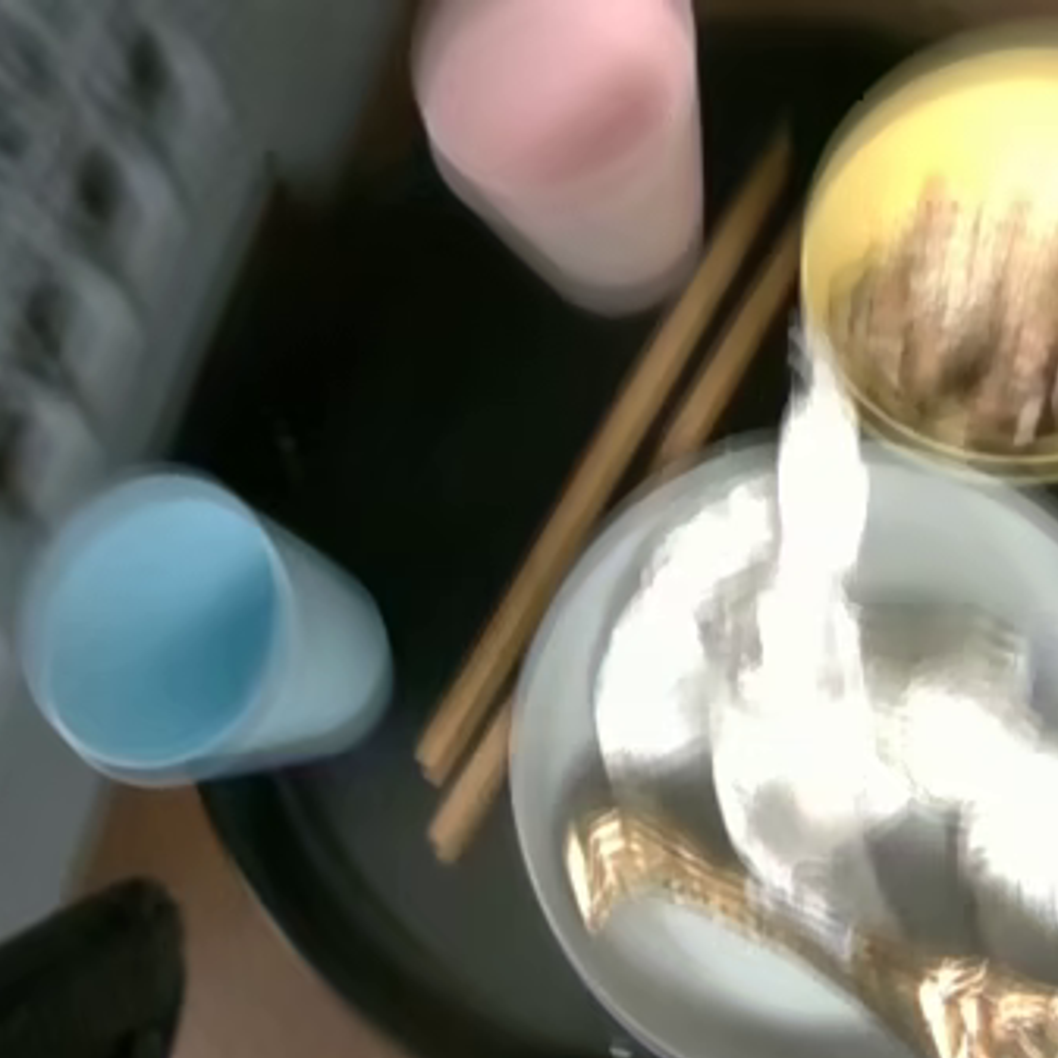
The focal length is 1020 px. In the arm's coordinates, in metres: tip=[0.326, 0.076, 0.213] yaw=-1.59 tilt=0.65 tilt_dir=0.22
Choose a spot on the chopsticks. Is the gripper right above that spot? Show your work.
Chopsticks: at (598, 472)
Where the gripper would land: (785, 821)
Offset right in the picture ≈ -0.060 m
Offset up in the picture ≈ 0.113 m
Picture right, in the arm's axes = (cos(yaw), sin(yaw)) = (cos(-1.59), sin(-1.59)) = (-0.019, -1.000)
Picture up, in the arm's axes = (-sin(yaw), cos(yaw)) = (1.000, -0.019)
Move = offset right × picture right + offset up × picture up = -0.060 × (-0.019, -1.000) + 0.113 × (1.000, -0.019) = (0.114, 0.058) m
Goal = tip + move = (0.326, 0.076) + (0.114, 0.058) = (0.440, 0.134) m
Length of the move = √(0.114² + 0.058²) = 0.128 m
Lined up (within 0.02 m)? 0.128 ≥ 0.02, so no
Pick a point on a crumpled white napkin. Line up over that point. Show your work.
Crumpled white napkin: at (820, 679)
Where the gripper would land: (785, 821)
Offset right in the picture ≈ 0.011 m
Offset up in the picture ≈ 0.043 m
Picture right, in the arm's axes = (cos(yaw), sin(yaw)) = (cos(-1.59), sin(-1.59)) = (-0.019, -1.000)
Picture up, in the arm's axes = (-sin(yaw), cos(yaw)) = (1.000, -0.019)
Move = offset right × picture right + offset up × picture up = 0.011 × (-0.019, -1.000) + 0.043 × (1.000, -0.019) = (0.043, -0.012) m
Goal = tip + move = (0.326, 0.076) + (0.043, -0.012) = (0.369, 0.064) m
Length of the move = √(0.043² + (-0.012)²) = 0.045 m
Lined up before moving (within 0.02 m)? 0.045 ≥ 0.02, so no
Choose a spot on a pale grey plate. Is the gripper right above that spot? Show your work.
Pale grey plate: at (547, 707)
Where the gripper would land: (785, 821)
Offset right in the picture ≈ -0.074 m
Offset up in the picture ≈ 0.035 m
Picture right, in the arm's axes = (cos(yaw), sin(yaw)) = (cos(-1.59), sin(-1.59)) = (-0.019, -1.000)
Picture up, in the arm's axes = (-sin(yaw), cos(yaw)) = (1.000, -0.019)
Move = offset right × picture right + offset up × picture up = -0.074 × (-0.019, -1.000) + 0.035 × (1.000, -0.019) = (0.036, 0.073) m
Goal = tip + move = (0.326, 0.076) + (0.036, 0.073) = (0.362, 0.149) m
Length of the move = √(0.036² + 0.073²) = 0.081 m
Lined up (within 0.02 m)? 0.081 ≥ 0.02, so no
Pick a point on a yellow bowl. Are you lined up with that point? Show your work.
Yellow bowl: at (827, 233)
Where the gripper would land: (785, 821)
Offset right in the picture ≈ 0.018 m
Offset up in the picture ≈ 0.172 m
Picture right, in the arm's axes = (cos(yaw), sin(yaw)) = (cos(-1.59), sin(-1.59)) = (-0.019, -1.000)
Picture up, in the arm's axes = (-sin(yaw), cos(yaw)) = (1.000, -0.019)
Move = offset right × picture right + offset up × picture up = 0.018 × (-0.019, -1.000) + 0.172 × (1.000, -0.019) = (0.172, -0.021) m
Goal = tip + move = (0.326, 0.076) + (0.172, -0.021) = (0.498, 0.055) m
Length of the move = √(0.172² + (-0.021)²) = 0.173 m
Lined up (within 0.02 m)? 0.173 ≥ 0.02, so no
